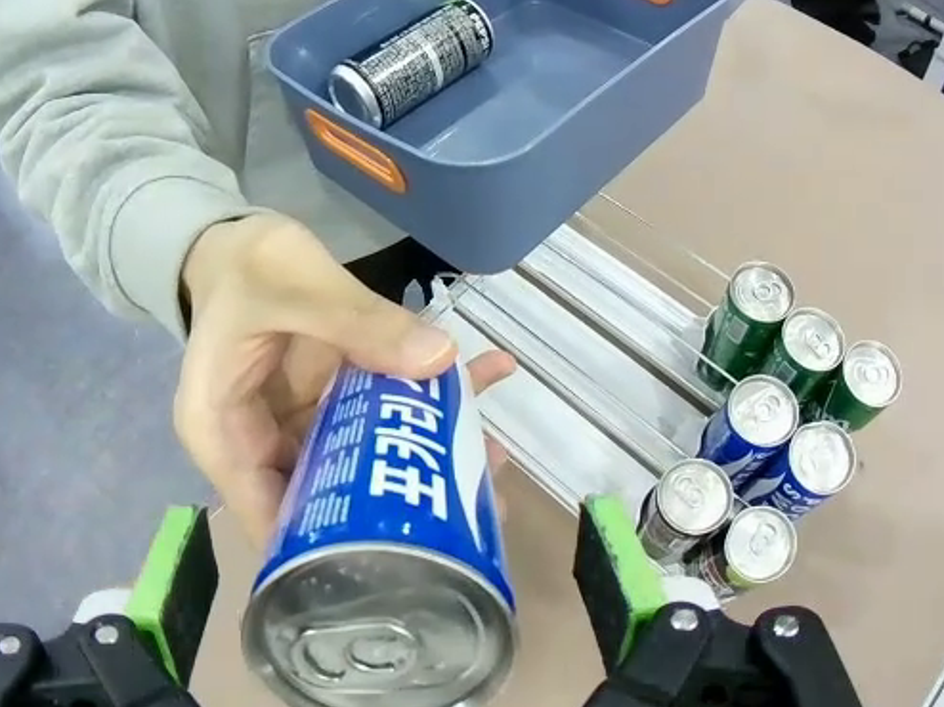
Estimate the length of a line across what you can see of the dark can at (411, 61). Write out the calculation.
Physical size ≈ 5.1 cm
Edges: (395, 33), (431, 96)
Size in the image = √((431 - 395)² + (96 - 33)²) = 73 px
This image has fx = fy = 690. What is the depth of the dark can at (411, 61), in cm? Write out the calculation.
Depth = focal length · physical size / size in the image = 690 · 5.1 / 73 = 48.2 cm
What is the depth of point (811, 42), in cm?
77.2
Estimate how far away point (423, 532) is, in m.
0.11
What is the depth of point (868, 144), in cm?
67.1
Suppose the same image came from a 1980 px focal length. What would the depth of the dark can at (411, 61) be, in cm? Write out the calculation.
Depth = focal length · physical size / size in the image = 1980 · 5.1 / 73 = 138.3 cm
